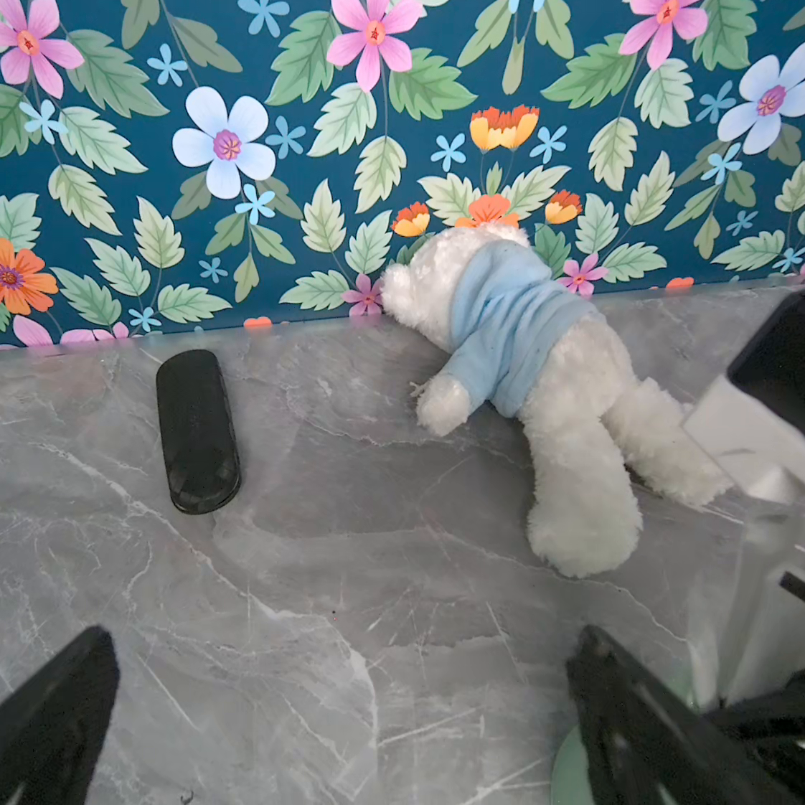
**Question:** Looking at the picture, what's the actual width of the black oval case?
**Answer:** 6.1 cm

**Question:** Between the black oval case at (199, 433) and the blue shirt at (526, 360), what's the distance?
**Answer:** 27.1 cm

